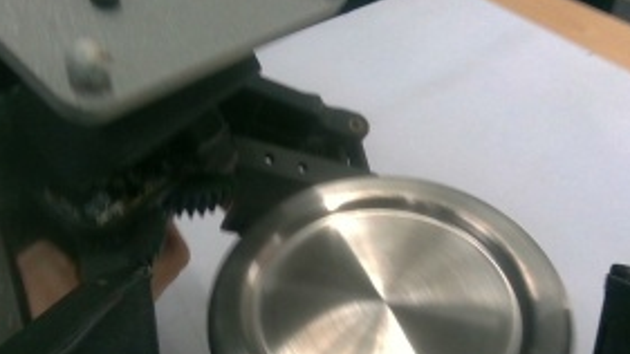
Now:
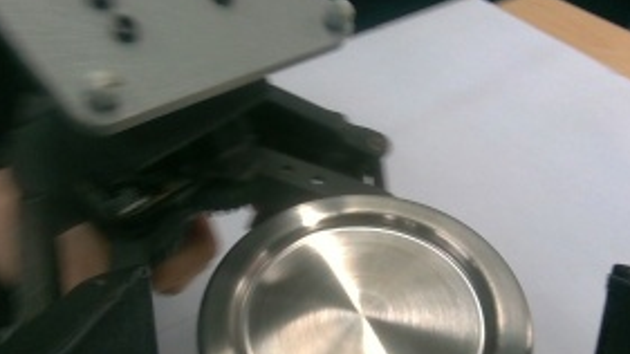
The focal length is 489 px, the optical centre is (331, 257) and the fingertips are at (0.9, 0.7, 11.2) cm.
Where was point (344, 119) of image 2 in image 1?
[322, 102]
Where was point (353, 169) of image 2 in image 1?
[334, 154]
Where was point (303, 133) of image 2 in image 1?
[279, 119]
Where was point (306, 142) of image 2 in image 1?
[282, 129]
